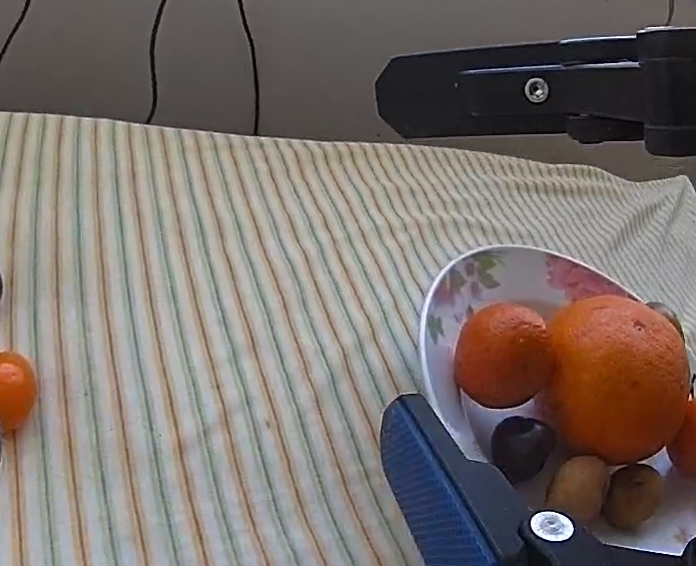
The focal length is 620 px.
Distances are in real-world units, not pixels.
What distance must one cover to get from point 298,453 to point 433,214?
18.2 centimetres

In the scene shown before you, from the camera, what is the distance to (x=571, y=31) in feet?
1.883

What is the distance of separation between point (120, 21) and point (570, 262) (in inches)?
13.56

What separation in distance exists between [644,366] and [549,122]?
13.5 cm

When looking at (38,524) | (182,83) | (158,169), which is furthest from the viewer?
(182,83)

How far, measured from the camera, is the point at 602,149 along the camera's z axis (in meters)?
0.722

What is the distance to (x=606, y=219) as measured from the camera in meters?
0.433

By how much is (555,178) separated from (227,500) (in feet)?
1.146

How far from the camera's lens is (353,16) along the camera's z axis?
0.484 metres

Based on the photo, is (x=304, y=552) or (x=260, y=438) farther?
(x=260, y=438)

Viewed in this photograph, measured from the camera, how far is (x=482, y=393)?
223mm

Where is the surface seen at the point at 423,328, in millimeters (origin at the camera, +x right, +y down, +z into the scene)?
(29, 17, 232)

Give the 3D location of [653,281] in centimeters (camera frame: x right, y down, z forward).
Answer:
(22.0, 0.3, 40.3)

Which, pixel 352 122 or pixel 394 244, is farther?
pixel 352 122

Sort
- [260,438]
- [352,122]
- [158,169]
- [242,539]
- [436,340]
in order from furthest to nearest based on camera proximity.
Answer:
1. [352,122]
2. [158,169]
3. [436,340]
4. [260,438]
5. [242,539]

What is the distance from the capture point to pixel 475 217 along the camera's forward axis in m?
0.366

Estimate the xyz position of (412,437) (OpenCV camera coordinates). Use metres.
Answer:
(0.012, 0.027, 0.108)

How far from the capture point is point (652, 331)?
230mm

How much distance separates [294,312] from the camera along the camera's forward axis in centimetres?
26.1

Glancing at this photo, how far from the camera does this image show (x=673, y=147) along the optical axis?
0.293 ft

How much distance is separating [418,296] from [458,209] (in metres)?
0.090

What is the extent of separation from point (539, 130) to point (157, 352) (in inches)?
6.22

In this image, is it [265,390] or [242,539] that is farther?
[265,390]
